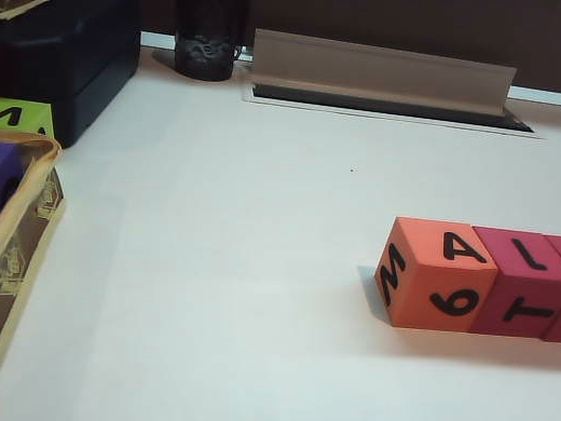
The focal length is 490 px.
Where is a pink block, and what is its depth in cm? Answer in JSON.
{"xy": [535, 283], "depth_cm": 28.7}
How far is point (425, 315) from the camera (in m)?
0.303
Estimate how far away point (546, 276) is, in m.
0.287
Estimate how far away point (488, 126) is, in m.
0.631
